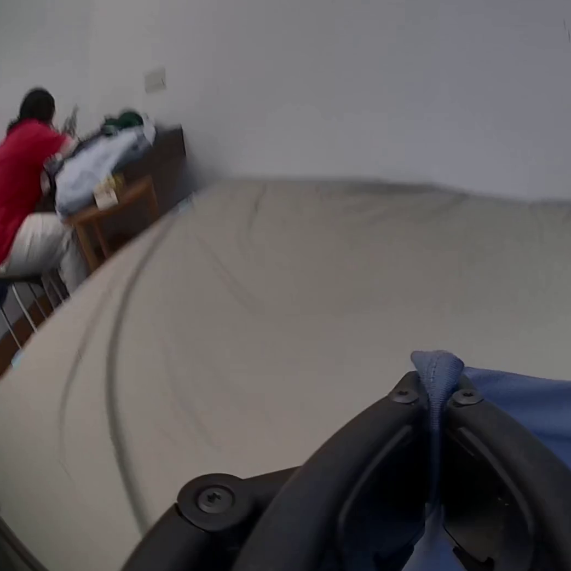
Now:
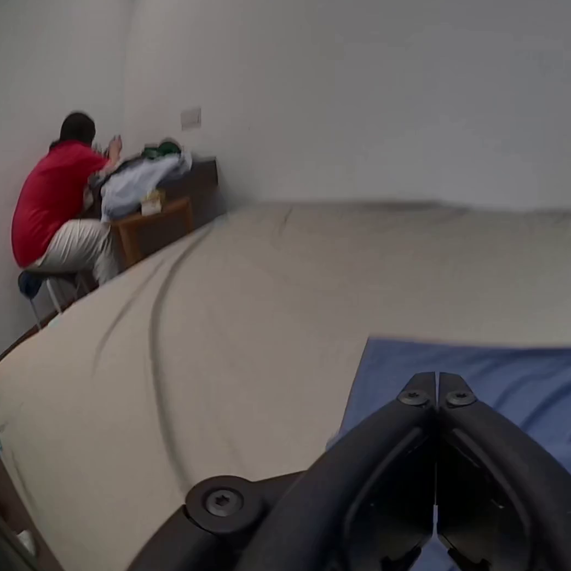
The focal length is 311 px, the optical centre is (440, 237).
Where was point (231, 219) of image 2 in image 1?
[197, 204]
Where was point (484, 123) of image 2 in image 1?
[491, 98]
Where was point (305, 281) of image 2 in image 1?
[275, 309]
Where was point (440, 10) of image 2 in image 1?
out of view
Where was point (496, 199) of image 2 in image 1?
[498, 185]
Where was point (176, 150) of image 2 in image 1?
[137, 122]
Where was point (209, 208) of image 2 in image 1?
[176, 186]
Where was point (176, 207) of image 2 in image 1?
[134, 194]
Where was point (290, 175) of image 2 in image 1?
[264, 147]
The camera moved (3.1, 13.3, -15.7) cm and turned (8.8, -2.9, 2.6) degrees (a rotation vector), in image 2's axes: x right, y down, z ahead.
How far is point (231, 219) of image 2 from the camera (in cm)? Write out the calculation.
In image 1: (197, 204)
Lens distortion: too large to triangulate
Depth by eye ≈ 111.4 cm
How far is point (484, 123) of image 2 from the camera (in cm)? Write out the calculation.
In image 1: (491, 98)
Lens distortion: too large to triangulate
Depth by eye ≈ 123.5 cm
